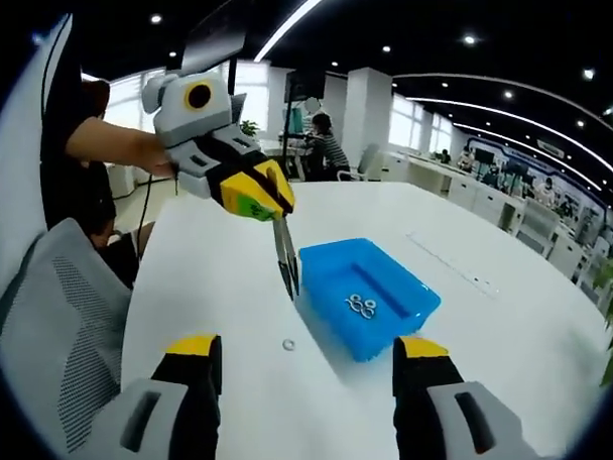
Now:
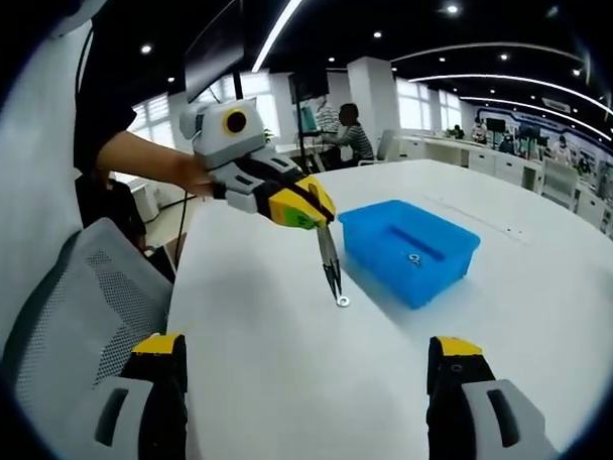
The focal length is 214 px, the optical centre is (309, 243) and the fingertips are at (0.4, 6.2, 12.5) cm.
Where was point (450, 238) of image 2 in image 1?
[410, 292]
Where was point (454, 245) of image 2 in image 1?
[413, 300]
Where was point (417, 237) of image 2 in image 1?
[378, 281]
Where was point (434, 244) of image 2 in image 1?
[393, 292]
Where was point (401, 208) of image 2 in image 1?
[367, 248]
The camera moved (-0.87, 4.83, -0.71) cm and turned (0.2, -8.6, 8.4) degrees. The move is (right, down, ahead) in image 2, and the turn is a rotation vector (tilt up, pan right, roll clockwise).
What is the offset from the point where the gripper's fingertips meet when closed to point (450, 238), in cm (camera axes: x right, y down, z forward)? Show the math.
Same point in image 1: (410, 292)
Lens distortion: too large to triangulate
Depth ~ 24.1 cm
Right of the camera ~ 18.8 cm
Down from the camera ~ -0.6 cm
Offset = (right, down, depth) - fingertips = (18.8, -0.6, 24.1) - (0.4, 6.2, 12.5) = (18.4, -6.8, 11.6) cm
Is that point where the fingertips would close? no
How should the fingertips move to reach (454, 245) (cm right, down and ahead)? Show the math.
Same point in image 1: (413, 300)
Lens distortion: too large to triangulate
Depth ~ 23.6 cm
Right of the camera ~ 19.1 cm
Down from the camera ~ 0.3 cm
Offset = (right, down, depth) - fingertips = (19.1, 0.3, 23.6) - (0.4, 6.2, 12.5) = (18.7, -5.9, 11.1) cm
Is that point where the fingertips would close? no
